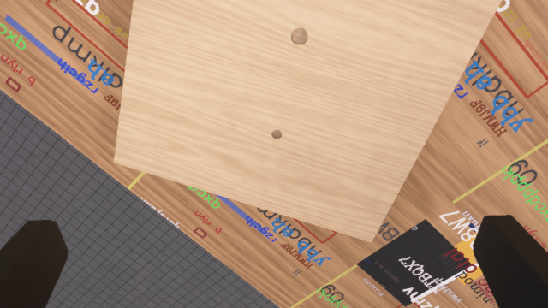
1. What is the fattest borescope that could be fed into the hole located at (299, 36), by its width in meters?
About 0.011 m
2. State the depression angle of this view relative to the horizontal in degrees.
About 63°
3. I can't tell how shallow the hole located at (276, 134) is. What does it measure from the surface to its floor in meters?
About 0.005 m
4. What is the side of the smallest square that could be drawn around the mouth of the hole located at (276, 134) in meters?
About 0.007 m
